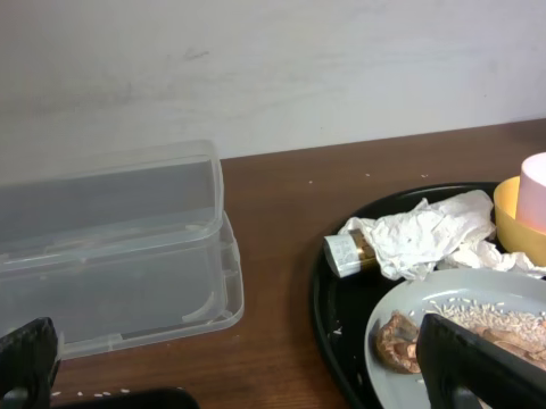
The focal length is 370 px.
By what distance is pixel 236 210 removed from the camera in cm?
47.8

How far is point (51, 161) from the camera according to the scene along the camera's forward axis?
1.922ft

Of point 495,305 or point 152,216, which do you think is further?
point 152,216

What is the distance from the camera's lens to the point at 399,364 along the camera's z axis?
9.80 inches

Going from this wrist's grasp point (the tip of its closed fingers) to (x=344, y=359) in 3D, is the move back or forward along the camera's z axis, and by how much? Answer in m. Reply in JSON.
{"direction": "forward", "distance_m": 0.182}

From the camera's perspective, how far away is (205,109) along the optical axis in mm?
576

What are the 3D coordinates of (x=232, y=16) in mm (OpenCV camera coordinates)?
(-57, -265, 515)

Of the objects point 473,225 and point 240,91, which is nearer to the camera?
point 473,225

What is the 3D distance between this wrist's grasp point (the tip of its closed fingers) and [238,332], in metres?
0.228

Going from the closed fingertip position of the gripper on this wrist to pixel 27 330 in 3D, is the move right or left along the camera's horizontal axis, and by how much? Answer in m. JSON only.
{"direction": "left", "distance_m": 0.046}

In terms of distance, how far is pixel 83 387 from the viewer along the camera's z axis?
268 mm

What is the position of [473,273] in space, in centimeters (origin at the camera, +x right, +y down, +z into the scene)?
(16.3, 5.6, 31.5)

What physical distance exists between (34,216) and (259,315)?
299mm

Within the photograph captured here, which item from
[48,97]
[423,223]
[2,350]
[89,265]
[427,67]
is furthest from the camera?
[427,67]

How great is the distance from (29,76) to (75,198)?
24.7cm

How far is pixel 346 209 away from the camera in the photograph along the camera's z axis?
46.1 cm

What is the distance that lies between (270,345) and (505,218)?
23.0 centimetres

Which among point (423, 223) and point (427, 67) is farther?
point (427, 67)

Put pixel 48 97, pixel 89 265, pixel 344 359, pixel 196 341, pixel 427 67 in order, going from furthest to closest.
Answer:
pixel 427 67 > pixel 48 97 > pixel 196 341 > pixel 344 359 > pixel 89 265

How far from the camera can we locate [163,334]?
300 millimetres

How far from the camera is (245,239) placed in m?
0.422

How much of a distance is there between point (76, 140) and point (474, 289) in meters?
0.574

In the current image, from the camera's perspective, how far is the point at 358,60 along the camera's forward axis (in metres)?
0.569

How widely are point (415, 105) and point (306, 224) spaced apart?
0.317 m

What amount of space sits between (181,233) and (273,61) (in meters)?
0.386

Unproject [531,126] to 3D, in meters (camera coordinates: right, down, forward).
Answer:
(0.416, -0.126, 0.630)

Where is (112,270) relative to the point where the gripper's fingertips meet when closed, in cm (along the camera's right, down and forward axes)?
(-10.6, 1.3, 16.0)
